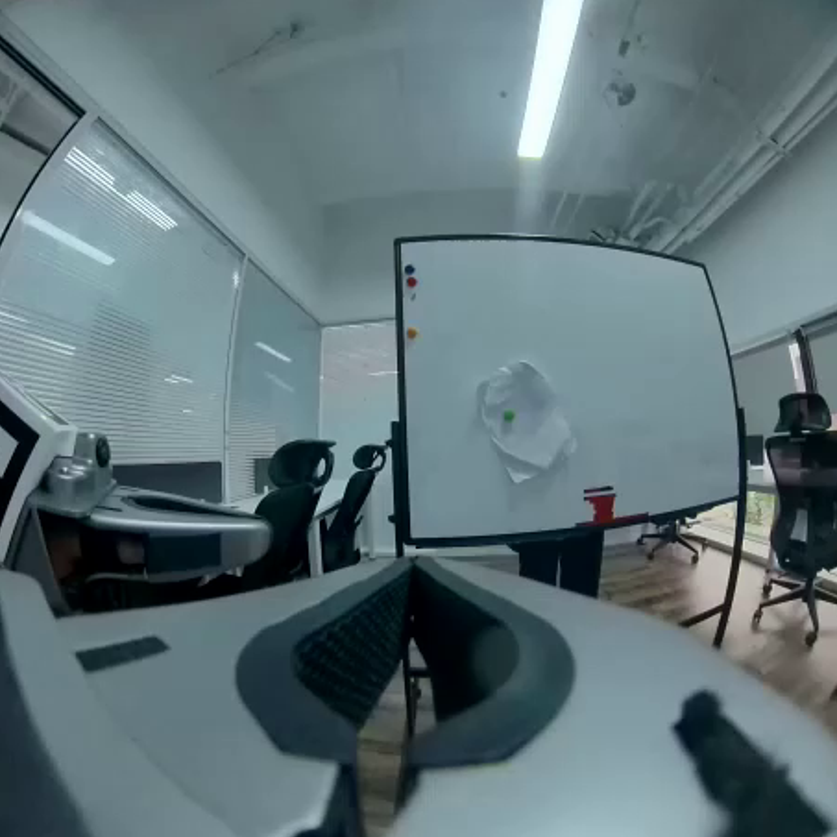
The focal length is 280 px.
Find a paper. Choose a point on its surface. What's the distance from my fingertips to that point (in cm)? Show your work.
Where the fingertips would meet: at (395, 552), depth ≈ 10.7 cm
Paper: at (521, 411), depth ≈ 70.6 cm
Forward = object depth - fingertip depth = 70.6 - 10.7 = 59.9 cm
Right of the fingertips ≈ 29.4 cm
Down from the fingertips ≈ -8.2 cm
Total distance = √(forward² + right² + down²) = √(59.9² + 29.4² + (-8.2)²) = 67.2 cm
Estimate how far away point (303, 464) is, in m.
0.863
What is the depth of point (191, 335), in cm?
123.1
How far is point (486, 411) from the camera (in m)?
0.712
